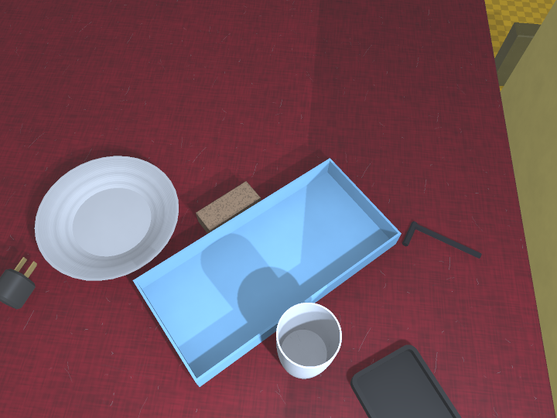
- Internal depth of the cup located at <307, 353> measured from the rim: 7.4 centimeters
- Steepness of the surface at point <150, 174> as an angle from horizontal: 29°
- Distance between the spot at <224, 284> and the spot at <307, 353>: 11.4 centimeters
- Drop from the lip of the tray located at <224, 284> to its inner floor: 2.5 centimeters
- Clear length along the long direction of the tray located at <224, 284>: 25.7 centimeters
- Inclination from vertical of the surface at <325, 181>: 90°
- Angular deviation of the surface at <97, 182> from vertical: 62°
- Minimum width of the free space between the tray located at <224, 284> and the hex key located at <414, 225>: 0.7 centimeters
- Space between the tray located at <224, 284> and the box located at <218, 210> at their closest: 0.4 centimeters
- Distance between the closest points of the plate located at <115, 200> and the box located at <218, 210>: 2.0 centimeters
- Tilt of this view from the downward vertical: 29°
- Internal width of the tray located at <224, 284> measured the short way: 11.8 centimeters
